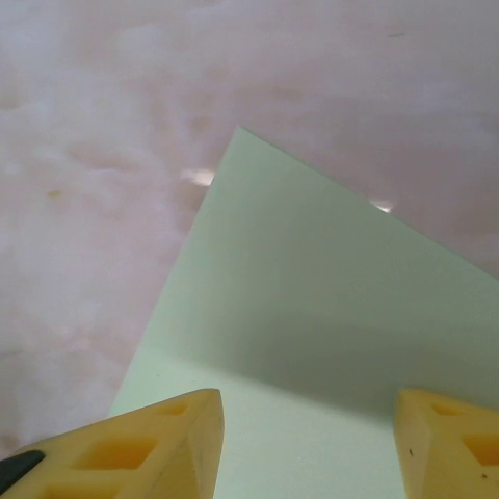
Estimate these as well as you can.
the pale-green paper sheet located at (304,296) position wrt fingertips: Left 0.1 in, then up 0.9 in, then forward 0.5 in.
